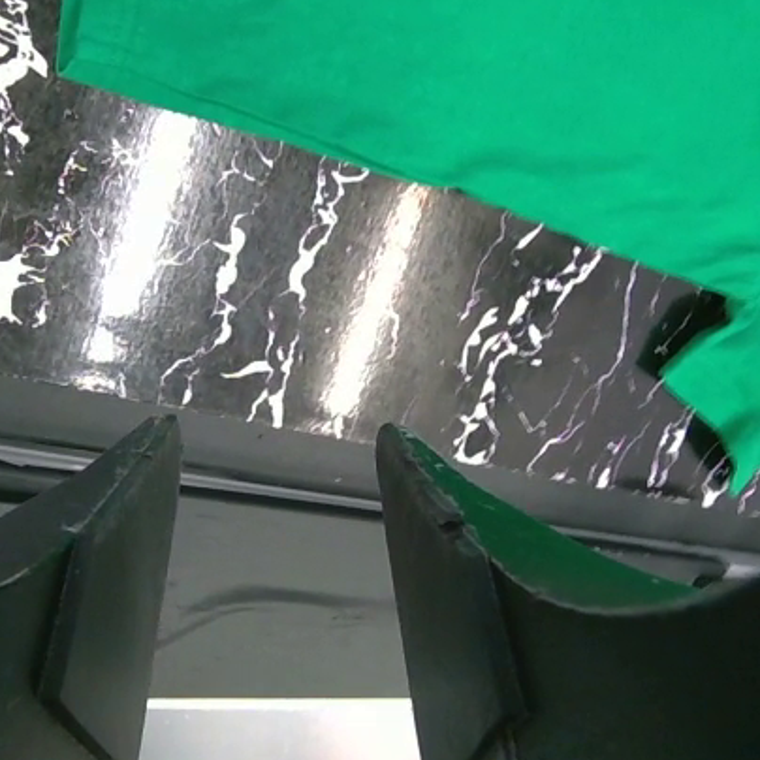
<question>if the hand moves 50 cm straight ahead, does it still fall short of the green cloth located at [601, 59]</question>
<answer>No</answer>
<question>L/R offset to the green cloth from the tips? Round it. Use a full sentence.</question>
<answer>Taken left-right from the claw, the green cloth is located 14 cm to the right.</answer>
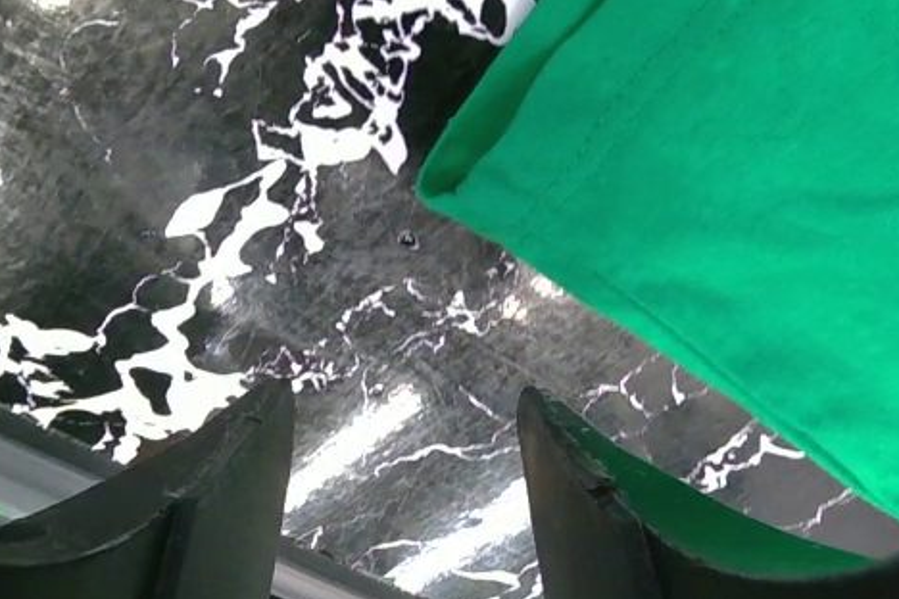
<question>L/R offset to the green cloth located at [748, 129] from the tips? Round it. Use a full sentence.</question>
<answer>Taken left-right from the claw, the green cloth located at [748, 129] is located 6 cm to the right.</answer>
